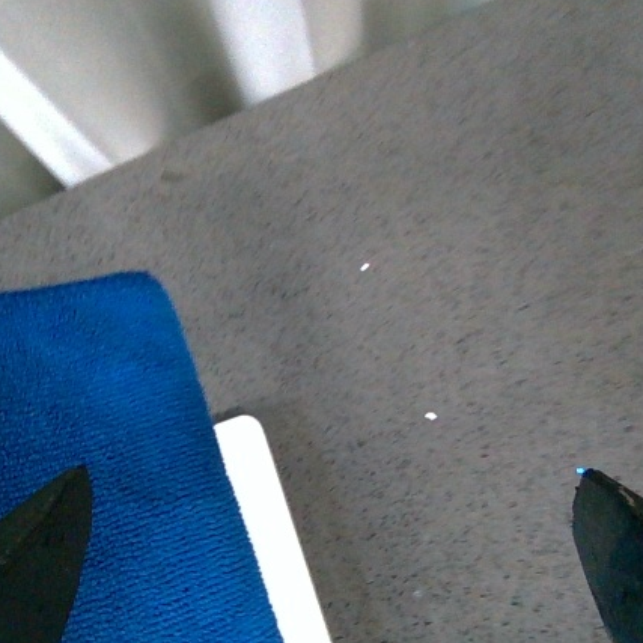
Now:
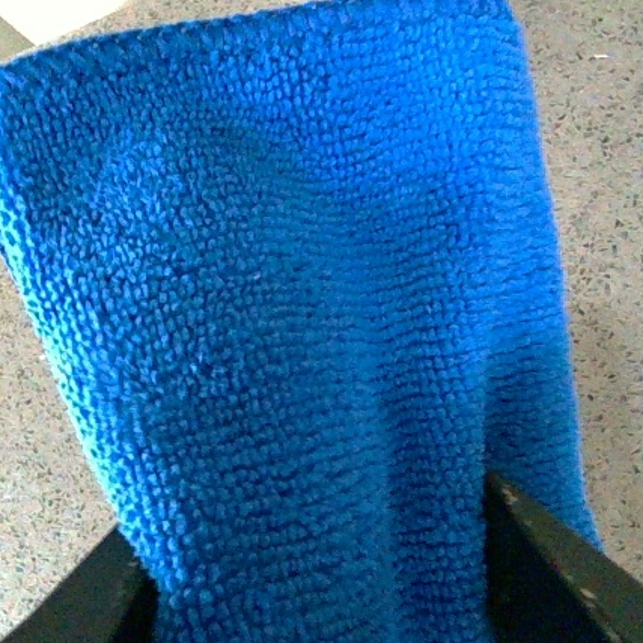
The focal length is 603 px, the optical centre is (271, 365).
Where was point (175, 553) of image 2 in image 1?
moved
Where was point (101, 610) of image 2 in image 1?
on the gripper
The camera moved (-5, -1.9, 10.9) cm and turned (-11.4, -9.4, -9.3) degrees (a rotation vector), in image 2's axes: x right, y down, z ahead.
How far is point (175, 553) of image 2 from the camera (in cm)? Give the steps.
Same point in image 1: it moved, so can't triangulate
Depth by eye ≈ 7.1 cm
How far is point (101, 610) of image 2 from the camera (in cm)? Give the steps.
Same point in image 1: it moves with the camera, so can't triangulate
Depth by eye ≈ 6.6 cm
